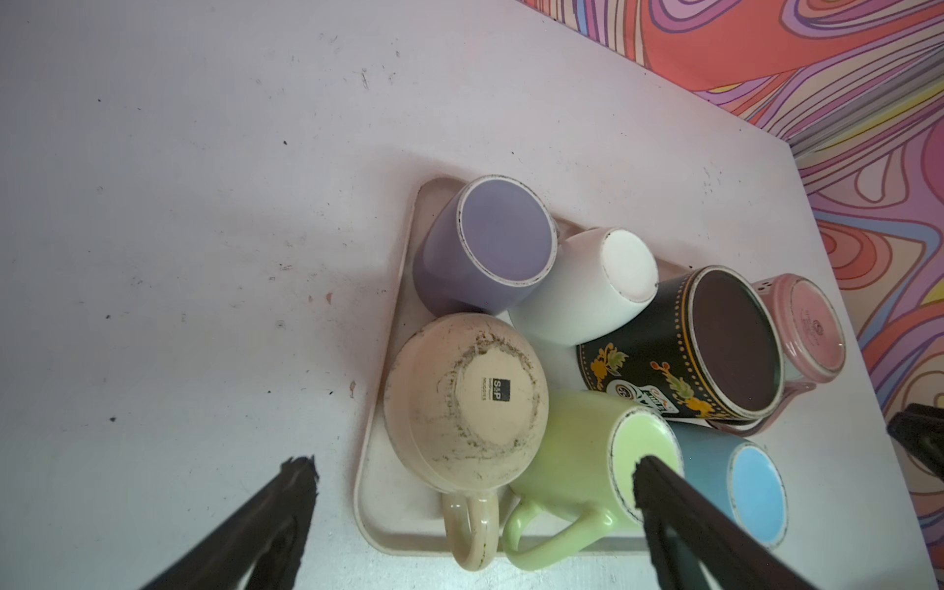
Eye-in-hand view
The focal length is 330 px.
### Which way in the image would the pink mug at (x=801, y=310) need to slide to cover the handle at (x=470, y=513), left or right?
left

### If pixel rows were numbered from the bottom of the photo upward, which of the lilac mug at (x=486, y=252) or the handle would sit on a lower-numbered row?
the handle

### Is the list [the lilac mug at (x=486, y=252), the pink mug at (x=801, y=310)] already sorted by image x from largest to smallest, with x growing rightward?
no

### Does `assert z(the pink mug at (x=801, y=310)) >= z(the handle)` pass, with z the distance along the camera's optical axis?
yes

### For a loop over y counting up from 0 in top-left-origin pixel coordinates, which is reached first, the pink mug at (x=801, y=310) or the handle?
the pink mug

